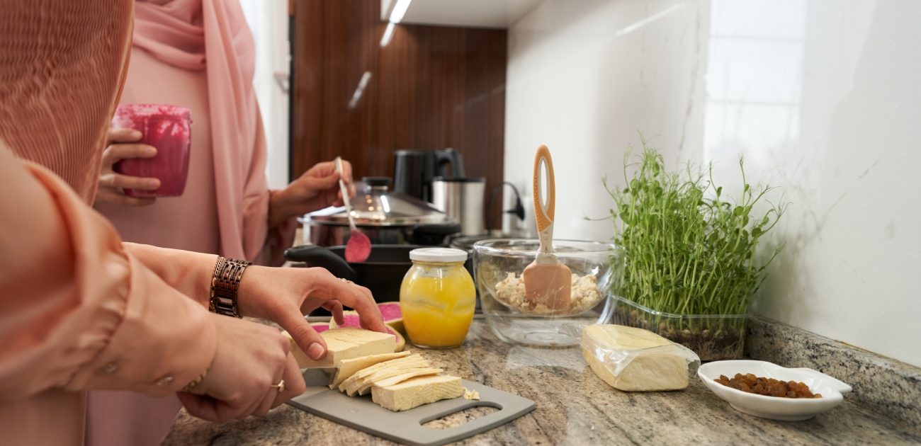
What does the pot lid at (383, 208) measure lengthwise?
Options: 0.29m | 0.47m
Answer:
0.29m
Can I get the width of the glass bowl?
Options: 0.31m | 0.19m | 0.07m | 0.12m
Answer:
0.19m
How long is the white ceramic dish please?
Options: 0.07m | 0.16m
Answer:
0.16m
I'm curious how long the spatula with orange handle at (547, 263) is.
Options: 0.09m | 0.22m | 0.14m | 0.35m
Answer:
0.22m
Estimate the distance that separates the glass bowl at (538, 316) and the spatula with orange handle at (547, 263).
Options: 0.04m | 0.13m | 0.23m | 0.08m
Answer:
0.08m
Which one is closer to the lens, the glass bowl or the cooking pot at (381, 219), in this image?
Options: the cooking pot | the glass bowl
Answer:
the glass bowl
